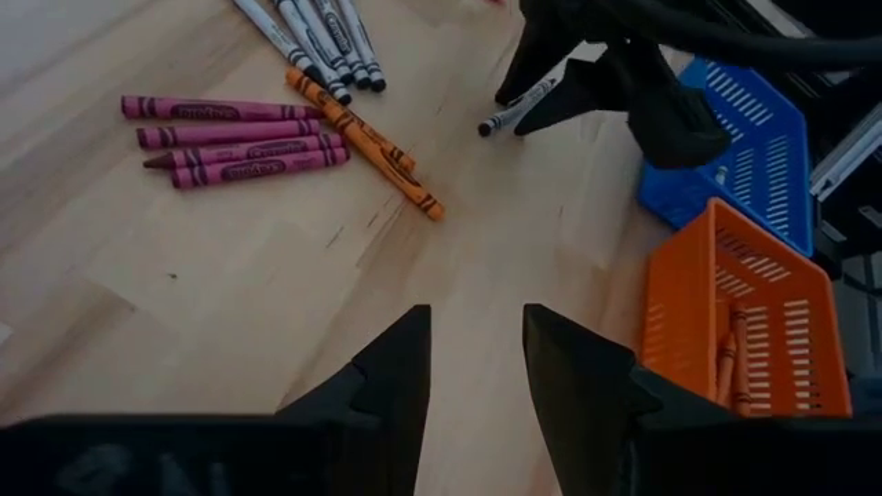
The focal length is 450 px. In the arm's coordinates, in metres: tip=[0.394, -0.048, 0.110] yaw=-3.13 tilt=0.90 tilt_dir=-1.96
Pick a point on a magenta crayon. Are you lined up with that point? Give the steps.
Magenta crayon: at (250, 131)
Going straight down, the gripper lands at: (359, 393)
Gap right in the picture ~ -0.068 m
Gap up in the picture ~ 0.115 m
Picture right, in the arm's axes = (cos(yaw), sin(yaw)) = (cos(-3.13), sin(-3.13)) = (-1.000, -0.012)
Picture up, in the arm's axes = (-sin(yaw), cos(yaw)) = (0.012, -1.000)
Move = gap right * picture right + gap up * picture up = -0.068 * (-1.000, -0.012) + 0.115 * (0.012, -1.000) = (0.069, -0.114) m
Target = tip + move = (0.394, -0.048) + (0.069, -0.114) = (0.463, -0.162) m
Length of the move = sqrt(0.069**2 + (-0.114)**2) = 0.133 m
Lined up (within 0.02 m)? 0.133 >= 0.02, so no
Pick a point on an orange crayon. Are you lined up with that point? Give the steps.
Orange crayon: at (383, 153)
Going straight down, the gripper lands at: (359, 393)
Gap right in the picture ~ -0.003 m
Gap up in the picture ~ 0.120 m
Picture right, in the arm's axes = (cos(yaw), sin(yaw)) = (cos(-3.13), sin(-3.13)) = (-1.000, -0.012)
Picture up, in the arm's axes = (-sin(yaw), cos(yaw)) = (0.012, -1.000)
Move = gap right * picture right + gap up * picture up = -0.003 * (-1.000, -0.012) + 0.120 * (0.012, -1.000) = (0.004, -0.120) m
Target = tip + move = (0.394, -0.048) + (0.004, -0.120) = (0.398, -0.168) m
Length of the move = sqrt(0.004**2 + (-0.120)**2) = 0.120 m
Lined up (within 0.02 m)? 0.120 >= 0.02, so no
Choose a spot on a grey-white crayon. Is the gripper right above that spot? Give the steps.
Grey-white crayon: at (506, 117)
Going straight down, the gripper lands at: (359, 393)
Gap right in the picture ~ 0.079 m
Gap up in the picture ~ 0.179 m
Picture right, in the arm's axes = (cos(yaw), sin(yaw)) = (cos(-3.13), sin(-3.13)) = (-1.000, -0.012)
Picture up, in the arm's axes = (-sin(yaw), cos(yaw)) = (0.012, -1.000)
Move = gap right * picture right + gap up * picture up = 0.079 * (-1.000, -0.012) + 0.179 * (0.012, -1.000) = (-0.077, -0.180) m
Target = tip + move = (0.394, -0.048) + (-0.077, -0.180) = (0.317, -0.228) m
Length of the move = sqrt((-0.077)**2 + (-0.180)**2) = 0.196 m
Lined up (within 0.02 m)? 0.196 >= 0.02, so no
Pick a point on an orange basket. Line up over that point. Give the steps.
Orange basket: at (791, 357)
Going straight down, the gripper lands at: (359, 393)
Gap right in the picture ~ 0.272 m
Gap up in the picture ~ 0.035 m
Picture right, in the arm's axes = (cos(yaw), sin(yaw)) = (cos(-3.13), sin(-3.13)) = (-1.000, -0.012)
Picture up, in the arm's axes = (-sin(yaw), cos(yaw)) = (0.012, -1.000)
Move = gap right * picture right + gap up * picture up = 0.272 * (-1.000, -0.012) + 0.035 * (0.012, -1.000) = (-0.272, -0.038) m
Target = tip + move = (0.394, -0.048) + (-0.272, -0.038) = (0.122, -0.086) m
Length of the move = sqrt((-0.272)**2 + (-0.038)**2) = 0.275 m
Lined up already (within 0.02 m)? 0.275 >= 0.02, so no
